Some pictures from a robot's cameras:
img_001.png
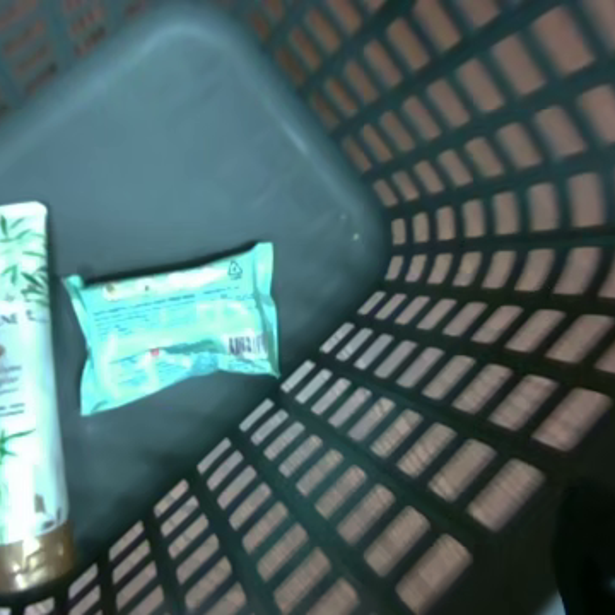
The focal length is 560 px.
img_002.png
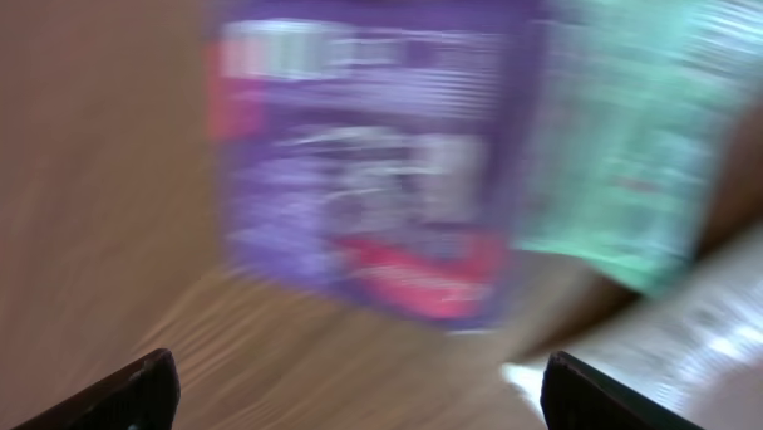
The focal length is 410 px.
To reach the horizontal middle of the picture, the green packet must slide left.
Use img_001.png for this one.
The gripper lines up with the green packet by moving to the left.
